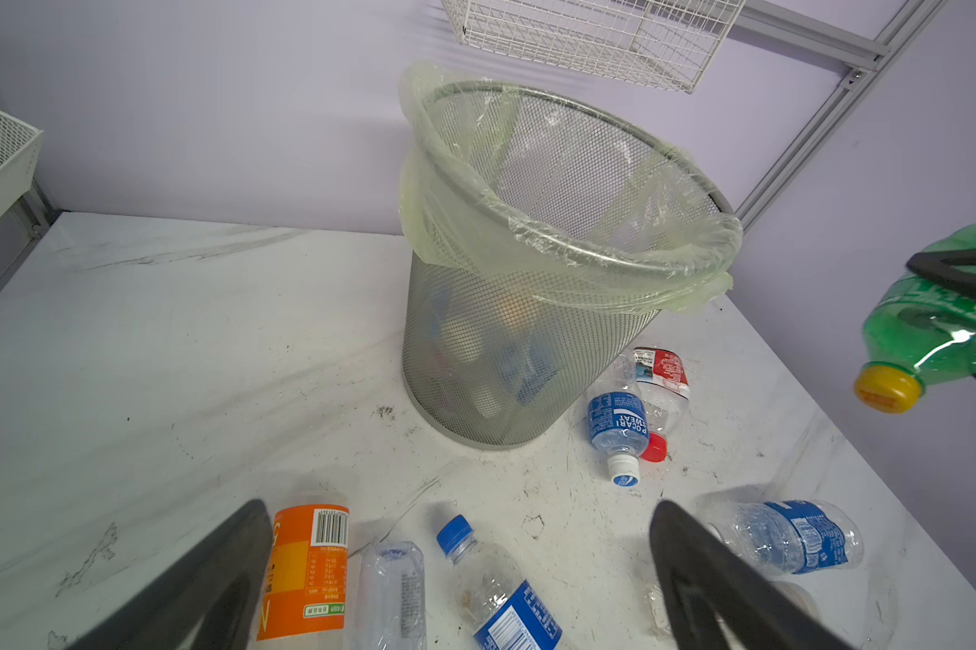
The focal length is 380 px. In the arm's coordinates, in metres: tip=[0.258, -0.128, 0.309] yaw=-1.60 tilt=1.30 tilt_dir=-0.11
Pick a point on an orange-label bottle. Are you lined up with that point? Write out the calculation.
Orange-label bottle: pixel (303, 602)
Spot straight below the gripper: below the picture
Offset right in the picture ≈ -0.055 m
Offset up in the picture ≈ 0.026 m
Picture right, in the arm's axes = (cos(yaw), sin(yaw)) = (cos(-1.60), sin(-1.60)) = (-0.029, -1.000)
Picture up, in the arm's axes = (-sin(yaw), cos(yaw)) = (1.000, -0.029)
Move = offset right * picture right + offset up * picture up = -0.055 * (-0.029, -1.000) + 0.026 * (1.000, -0.029) = (0.028, 0.054) m
New position = tip + move = (0.258, -0.128) + (0.028, 0.054) = (0.286, -0.074) m
Length of the move = sqrt(0.028^2 + 0.054^2) = 0.061 m
Lined up (within 0.02 m)? 0.061 >= 0.02, so no
